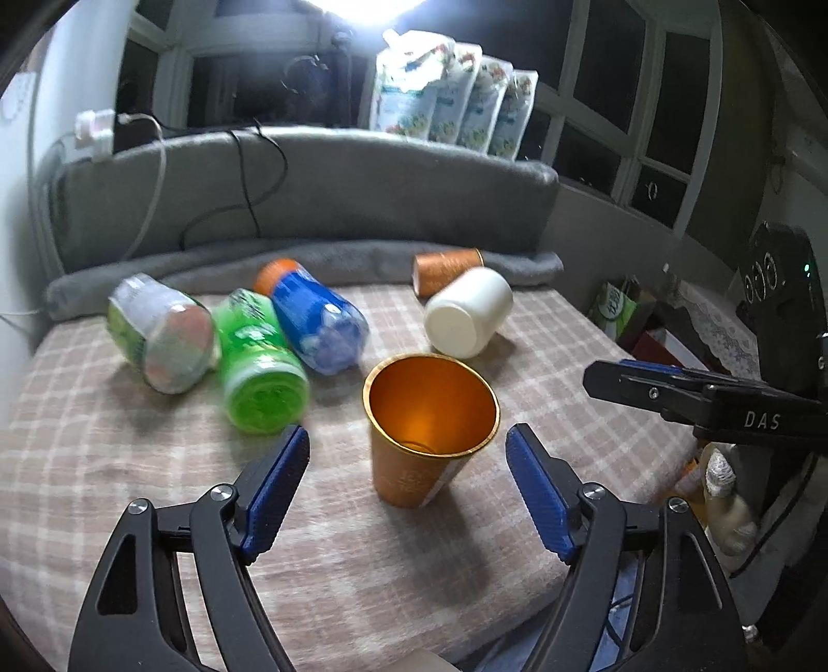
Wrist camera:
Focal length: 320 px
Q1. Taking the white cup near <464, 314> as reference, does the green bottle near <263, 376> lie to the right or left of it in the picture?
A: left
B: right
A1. A

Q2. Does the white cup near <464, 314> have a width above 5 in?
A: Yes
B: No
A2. B

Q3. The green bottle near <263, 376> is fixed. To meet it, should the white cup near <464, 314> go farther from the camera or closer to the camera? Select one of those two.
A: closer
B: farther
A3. A

